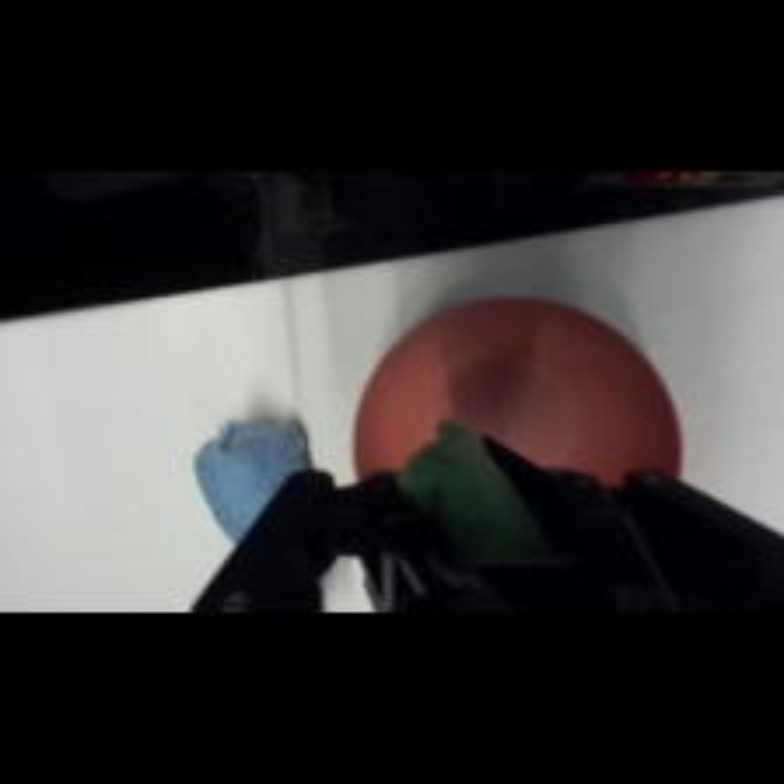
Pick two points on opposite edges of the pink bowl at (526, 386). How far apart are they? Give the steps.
True size ≈ 16.4 cm
Edge pixels: (366, 387), (667, 391)
Size in the image = sqrt((667 - 366)^2 + (391 - 387)^2) = 301 px
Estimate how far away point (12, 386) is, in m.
0.37
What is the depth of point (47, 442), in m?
0.37
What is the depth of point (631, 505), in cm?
12.0
